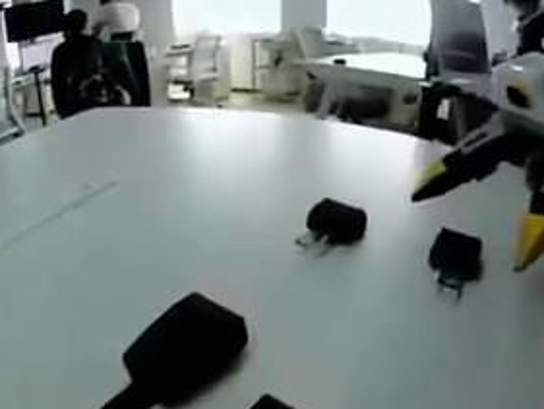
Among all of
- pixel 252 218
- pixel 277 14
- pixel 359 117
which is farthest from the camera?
pixel 277 14

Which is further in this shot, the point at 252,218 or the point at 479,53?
the point at 479,53

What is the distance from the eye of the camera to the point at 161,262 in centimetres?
37.1

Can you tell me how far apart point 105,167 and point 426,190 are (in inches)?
19.29

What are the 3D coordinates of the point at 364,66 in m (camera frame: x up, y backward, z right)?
(0.714, -1.973, 0.466)

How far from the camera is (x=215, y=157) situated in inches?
24.98

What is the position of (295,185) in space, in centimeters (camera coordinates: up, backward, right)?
(2.5, -52.7, 3.0)

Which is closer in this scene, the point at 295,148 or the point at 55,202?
the point at 55,202

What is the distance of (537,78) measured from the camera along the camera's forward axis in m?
0.271

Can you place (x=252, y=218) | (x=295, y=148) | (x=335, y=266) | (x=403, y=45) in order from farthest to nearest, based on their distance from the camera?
1. (x=403, y=45)
2. (x=295, y=148)
3. (x=252, y=218)
4. (x=335, y=266)

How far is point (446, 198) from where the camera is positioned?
1.664ft

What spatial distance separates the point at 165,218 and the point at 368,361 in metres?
0.285

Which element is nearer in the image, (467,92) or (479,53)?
(467,92)

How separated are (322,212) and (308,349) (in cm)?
16.5

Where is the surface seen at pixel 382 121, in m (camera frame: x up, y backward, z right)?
(0.566, -2.594, 0.713)

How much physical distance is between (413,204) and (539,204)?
0.206m

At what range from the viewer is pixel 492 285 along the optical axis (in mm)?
338

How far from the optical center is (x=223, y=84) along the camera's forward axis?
4289 millimetres

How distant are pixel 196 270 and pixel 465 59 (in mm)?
859

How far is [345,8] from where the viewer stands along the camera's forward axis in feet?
12.808

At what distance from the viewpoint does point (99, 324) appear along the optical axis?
0.294m

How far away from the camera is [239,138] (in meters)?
0.721

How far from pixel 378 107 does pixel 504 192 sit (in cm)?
222.7
